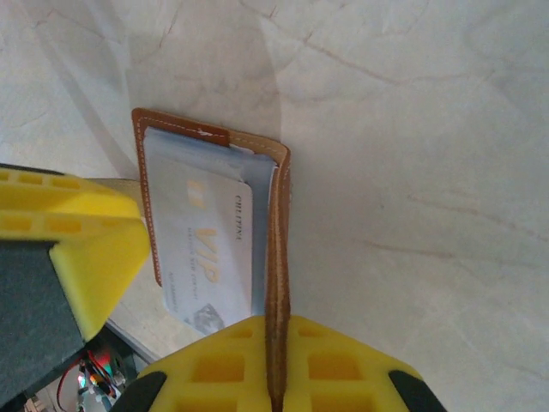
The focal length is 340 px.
| sensor-to-spot at pixel 141,208 distance | 17.7 cm |
| depth reading for the spot at pixel 57,209 | 13.1 cm |
| camera depth of the spot at pixel 45,365 | 10.3 cm |
